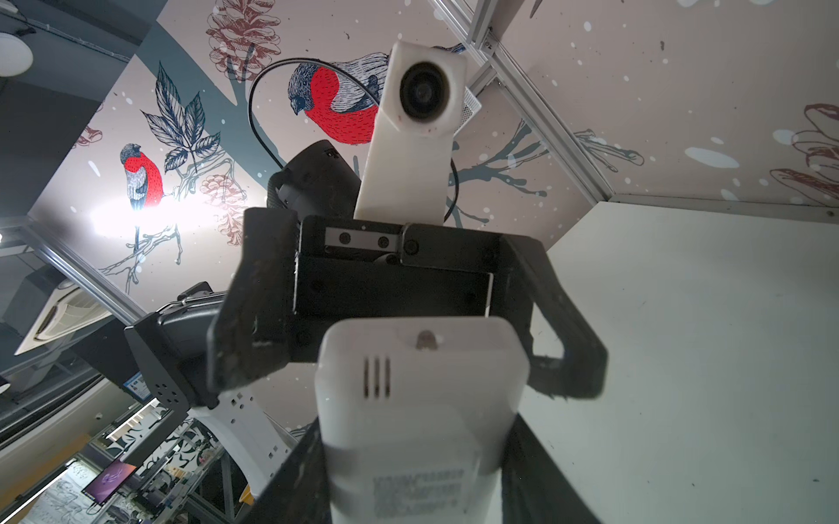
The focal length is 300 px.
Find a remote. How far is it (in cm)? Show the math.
Pixel: (422, 398)
Edge pixels: (319, 420), (514, 420)
Size in pixels = 514 - 319 = 195 px
Real size ~ 4.9 cm
Distance = focal length * real size / size in pixels = 300 * 4.9 / 195 = 7.5 cm
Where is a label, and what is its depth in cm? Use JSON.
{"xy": [417, 492], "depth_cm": 7.9}
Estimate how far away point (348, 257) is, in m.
0.151
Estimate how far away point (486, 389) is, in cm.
7.2
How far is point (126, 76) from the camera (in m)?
0.666
